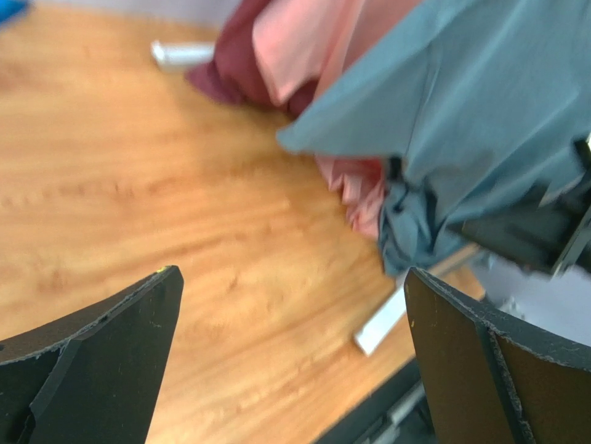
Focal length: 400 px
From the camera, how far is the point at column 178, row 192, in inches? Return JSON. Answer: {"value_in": 20.9}
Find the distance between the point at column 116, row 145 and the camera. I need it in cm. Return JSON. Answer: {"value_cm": 51.8}
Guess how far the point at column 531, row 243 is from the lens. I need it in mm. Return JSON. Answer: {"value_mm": 351}
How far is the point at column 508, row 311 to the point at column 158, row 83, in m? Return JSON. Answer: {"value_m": 0.778}
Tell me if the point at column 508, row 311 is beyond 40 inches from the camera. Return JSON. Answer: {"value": false}
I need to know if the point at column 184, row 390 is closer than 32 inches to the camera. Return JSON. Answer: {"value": true}
